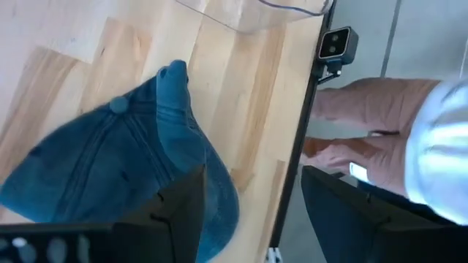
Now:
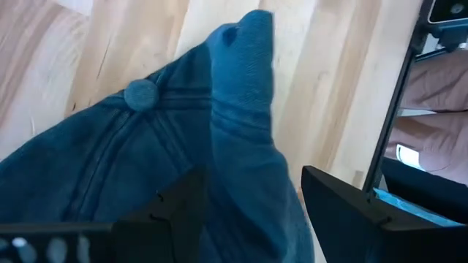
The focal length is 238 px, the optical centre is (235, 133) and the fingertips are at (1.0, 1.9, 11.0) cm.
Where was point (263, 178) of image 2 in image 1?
[184, 145]
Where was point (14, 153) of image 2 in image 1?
[47, 136]
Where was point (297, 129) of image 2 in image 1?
[225, 129]
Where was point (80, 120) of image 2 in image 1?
[85, 117]
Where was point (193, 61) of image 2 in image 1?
[149, 87]
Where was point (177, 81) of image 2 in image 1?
[140, 97]
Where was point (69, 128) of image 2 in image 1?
[78, 122]
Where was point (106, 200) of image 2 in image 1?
[98, 162]
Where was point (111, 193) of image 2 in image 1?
[101, 159]
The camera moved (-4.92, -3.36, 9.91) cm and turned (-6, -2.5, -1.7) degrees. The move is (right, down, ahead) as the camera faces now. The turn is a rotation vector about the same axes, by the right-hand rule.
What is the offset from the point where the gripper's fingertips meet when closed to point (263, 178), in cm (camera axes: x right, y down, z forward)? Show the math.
In image 1: (184, 145)
Lens distortion: small
Corrected for the turn = (184, 145) rotated by (6, 2.5, 1.7) degrees = (195, 119)
Parallax in x = 195 - 263 = -68 px
Pixels from centre = 195 - 235 = -40 px
Depth = (focal length · move right - pixels from centre · move ahead) / parallax = (238 · (-4.92) - (-40) · 9.91) / (-68) = (-1170.96 - (-396.4)) / (-68) = -774.56 / (-68) = 11.4 cm
Right of the camera = (x - centre x) · depth / focal length = (263 - 235) · 11.4 / 238 = 1.3 cm
Down from the camera = (y - centre y) · depth / focal length = (178 - 133) · 11.4 / 238 = 2.2 cm
Offset = (right, down, depth) - fingertips = (1.3, 2.2, 11.4) - (1.0, 1.9, 11.0) = (0.3, 0.3, 0.4) cm
If I closed now, would that point be between the fingertips? yes
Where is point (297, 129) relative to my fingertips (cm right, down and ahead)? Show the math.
In image 1: (225, 129)
Lens distortion: small
Corrected for the turn = (225, 129) rotated by (6, 2.5, 1.7) degrees = (236, 104)
Parallax in x = 236 - 297 = -61 px
Pixels from centre = 236 - 235 = 1 px
Depth = (focal length · move right - pixels from centre · move ahead) / parallax = (238 · (-4.92) - 1 · 9.91) / (-61) = (-1170.96 - 9.91) / (-61) = -1180.87 / (-61) = 19.4 cm
Right of the camera = (x - centre x) · depth / focal length = (297 - 235) · 19.4 / 238 = 5.1 cm
Down from the camera = (y - centre y) · depth / focal length = (129 - 133) · 19.4 / 238 = -0.3 cm
Offset = (right, down, depth) - fingertips = (5.1, -0.3, 19.4) - (1.0, 1.9, 11.0) = (4.1, -2.2, 8.4) cm
If I closed now, would that point be between the fingertips? no
